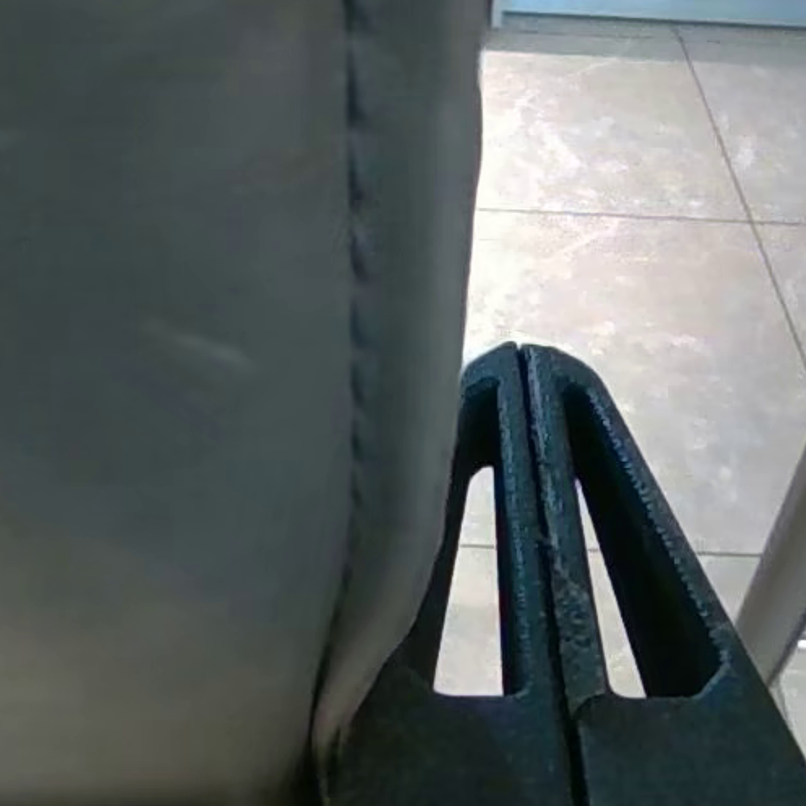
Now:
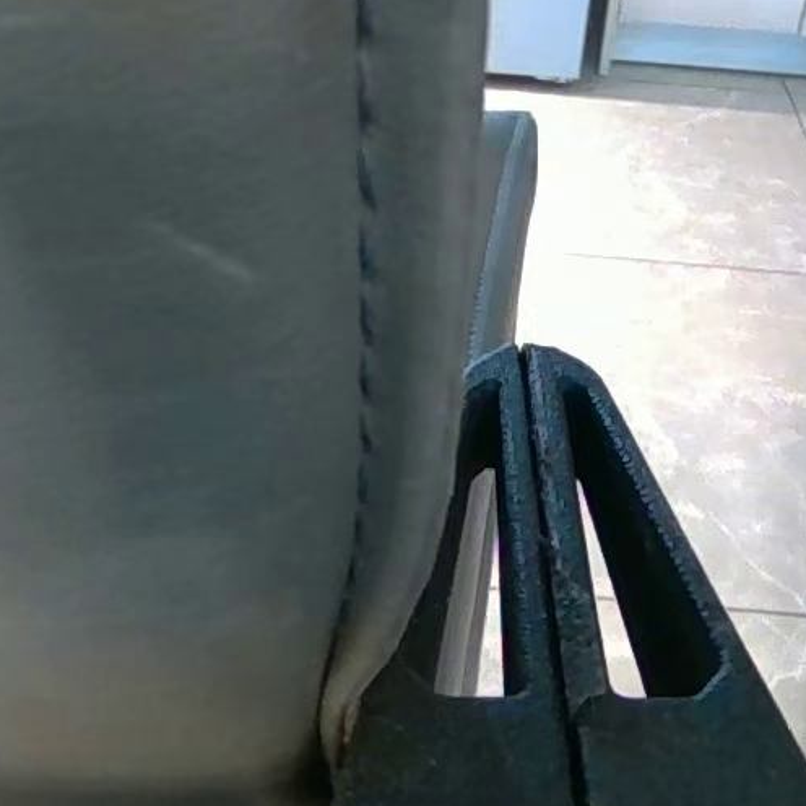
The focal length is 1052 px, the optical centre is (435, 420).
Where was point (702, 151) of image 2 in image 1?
[595, 101]
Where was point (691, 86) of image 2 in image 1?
[583, 37]
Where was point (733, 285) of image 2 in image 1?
[623, 232]
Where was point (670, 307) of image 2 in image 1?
[561, 259]
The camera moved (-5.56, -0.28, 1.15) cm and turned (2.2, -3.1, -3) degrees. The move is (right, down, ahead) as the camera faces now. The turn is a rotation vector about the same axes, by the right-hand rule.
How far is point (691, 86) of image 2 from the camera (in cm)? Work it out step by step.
Same point in image 1: (583, 37)
Lens distortion: small
Corrected for the turn = (583, 37) rotated by (-2.2, 3.1, 3) degrees = (658, 88)
Disparity in x = 658 - 691 = -33 px
Pixels from centre = 658 - 435 = 223 px
Depth = (focal length * move right - pixels from centre * move ahead) / disparity = (1052 * (-5.56) - 223 * 1.15) / (-33) = (-5849.12 - 256.45) / (-33) = -6105.57 / (-33) = 185.0 cm
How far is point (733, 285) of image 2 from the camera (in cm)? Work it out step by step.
Same point in image 1: (623, 232)
Lens distortion: small
Corrected for the turn = (623, 232) rotated by (-2.2, 3.1, 3) degrees = (690, 283)
Disparity in x = 690 - 733 = -43 px
Pixels from centre = 690 - 435 = 255 px
Depth = (focal length * move right - pixels from centre * move ahead) / disparity = (1052 * (-5.56) - 255 * 1.15) / (-43) = (-5849.12 - 293.25) / (-43) = -6142.37 / (-43) = 142.8 cm
